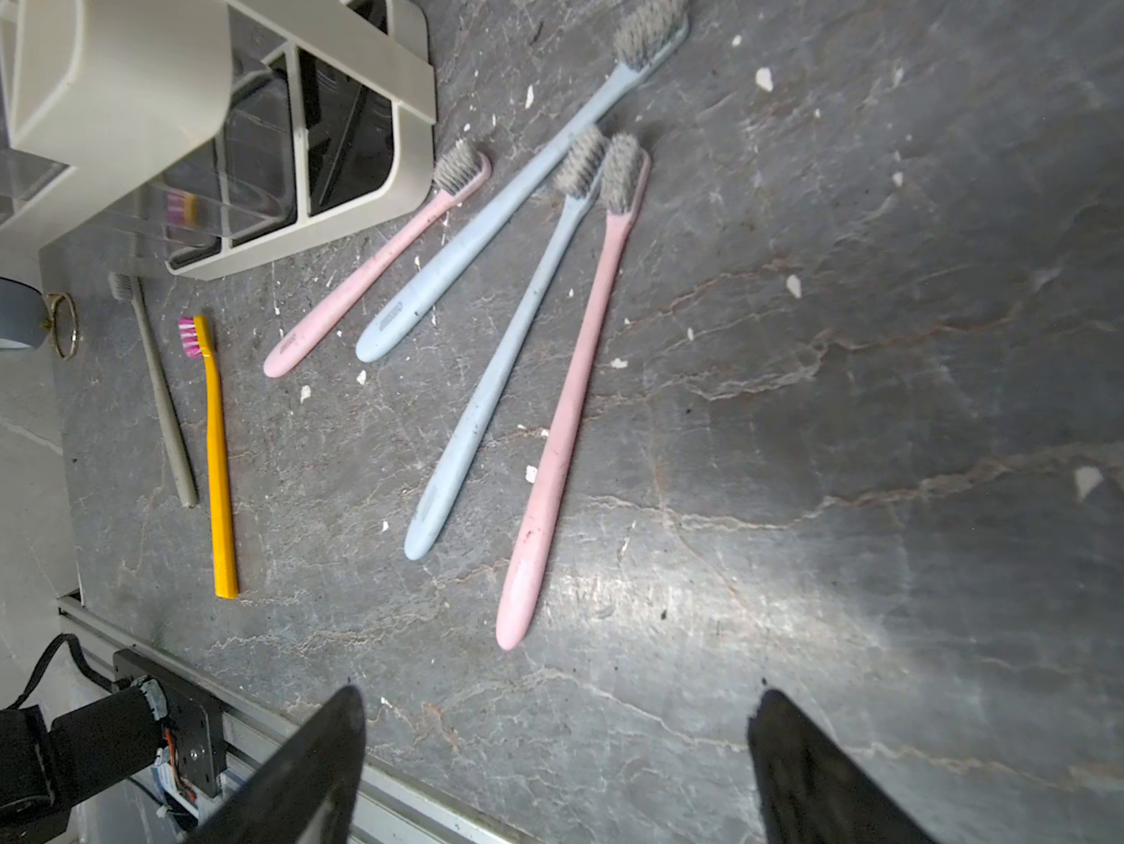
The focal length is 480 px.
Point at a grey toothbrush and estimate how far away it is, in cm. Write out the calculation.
Pixel: (124, 286)
Edges: (121, 274), (197, 502)
Size in the image = √((197 − 121)² + (502 − 274)²) = 240 px
Physical size ≈ 17.9 cm
Distance = focal length × physical size ÷ size in the image = 480 × 17.9 ÷ 240 = 35.8 cm
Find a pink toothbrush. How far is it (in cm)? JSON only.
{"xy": [465, 166], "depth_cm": 18.7}
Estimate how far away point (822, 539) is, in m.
0.14
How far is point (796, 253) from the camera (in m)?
0.14
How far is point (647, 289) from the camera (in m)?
0.17
